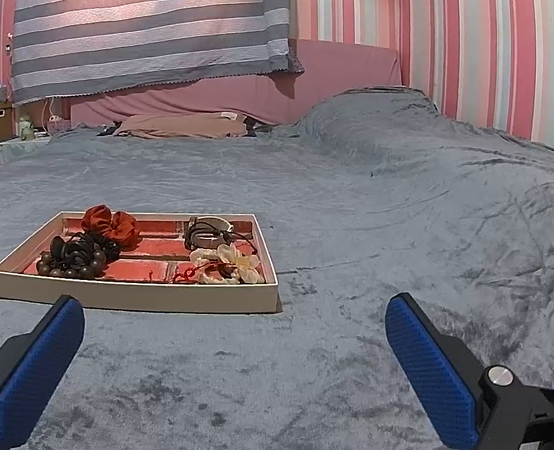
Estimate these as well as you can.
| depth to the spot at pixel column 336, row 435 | 24 cm. |
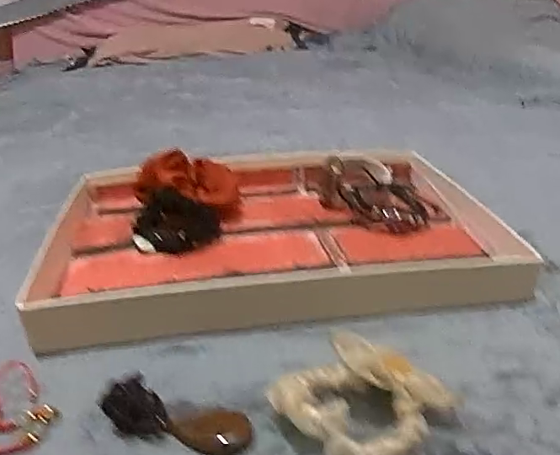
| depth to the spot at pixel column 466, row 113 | 85 cm. |
